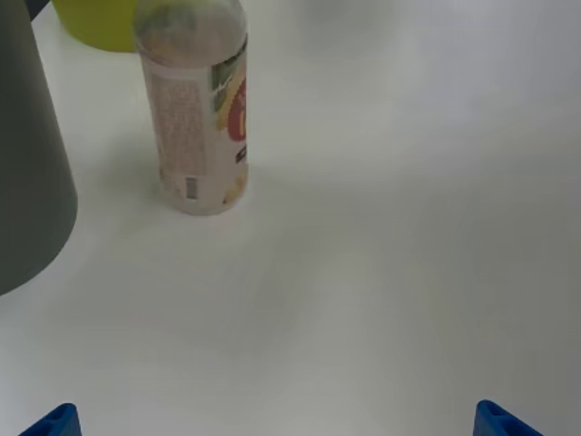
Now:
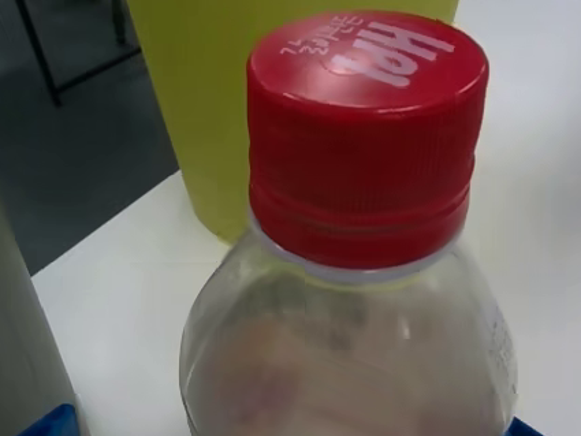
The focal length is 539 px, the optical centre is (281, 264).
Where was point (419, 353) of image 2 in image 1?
[209, 2]
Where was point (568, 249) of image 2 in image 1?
[310, 21]
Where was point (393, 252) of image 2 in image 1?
out of view
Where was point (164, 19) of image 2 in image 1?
out of view
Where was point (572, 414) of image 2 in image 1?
[315, 102]
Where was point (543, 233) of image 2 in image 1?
[296, 14]
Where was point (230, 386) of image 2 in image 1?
[157, 27]
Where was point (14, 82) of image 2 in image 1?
out of view
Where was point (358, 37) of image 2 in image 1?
out of view
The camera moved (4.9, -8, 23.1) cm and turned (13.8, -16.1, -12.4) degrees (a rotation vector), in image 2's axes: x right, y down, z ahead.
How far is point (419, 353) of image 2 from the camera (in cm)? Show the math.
In image 1: (209, 2)
Lens distortion: small
Without the rotation = (209, 2) rotated by (-13.8, 16.1, 12.4) degrees = (402, 153)
Disparity in y = 153 - 353 = -200 px
Pixels from centre = 153 - 264 = -111 px
Depth = (focal length * move down - pixels from centre * move ahead) / disparity = (539 * (-8) - (-111) * 23.1) / (-200) = (-4312 - (-2564.1)) / (-200) = -1747.9 / (-200) = 8.7 cm
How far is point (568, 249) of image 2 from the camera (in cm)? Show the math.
In image 1: (310, 21)
Lens distortion: small
Without the rotation = (310, 21) rotated by (-13.8, 16.1, 12.4) degrees = (499, 181)
Disparity in x = 499 - 568 = -69 px
Pixels from centre = 499 - 281 = 218 px
Depth = (focal length * move right - pixels from centre * move ahead) / disparity = (539 * 4.9 - 218 * 23.1) / (-69) = (2641.1 - 5035.8) / (-69) = -2394.7 / (-69) = 34.7 cm
